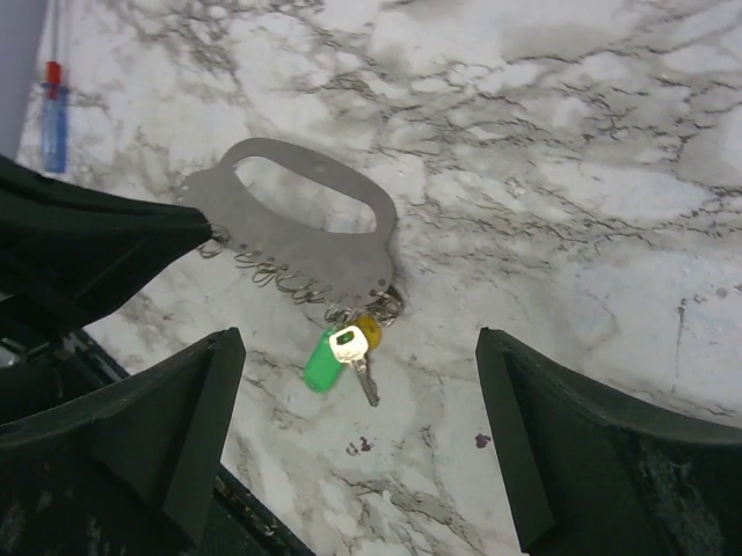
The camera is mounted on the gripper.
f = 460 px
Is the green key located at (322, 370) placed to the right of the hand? Nope
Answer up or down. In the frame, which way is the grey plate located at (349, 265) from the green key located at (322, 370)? Up
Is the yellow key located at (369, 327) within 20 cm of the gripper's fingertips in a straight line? Yep
